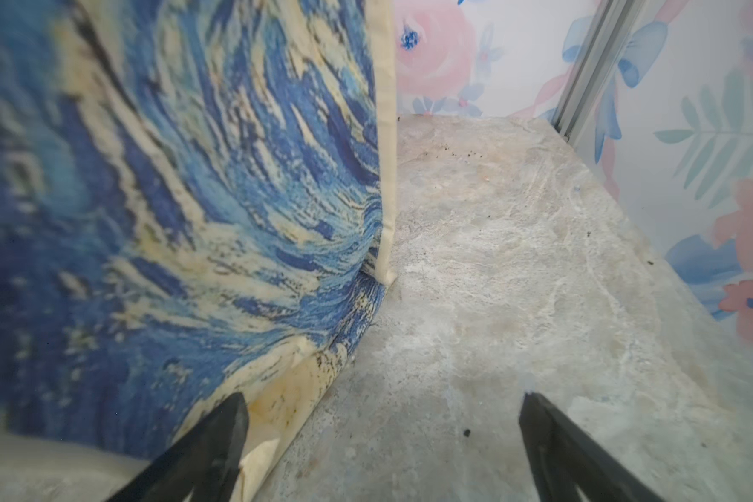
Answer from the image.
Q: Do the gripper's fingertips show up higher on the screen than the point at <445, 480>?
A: yes
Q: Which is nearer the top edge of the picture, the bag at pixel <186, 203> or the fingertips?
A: the bag at pixel <186, 203>
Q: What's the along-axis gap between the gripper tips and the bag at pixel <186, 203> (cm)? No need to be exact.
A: 1 cm
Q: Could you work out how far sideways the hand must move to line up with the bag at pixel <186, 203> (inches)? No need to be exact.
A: 2 in to the left
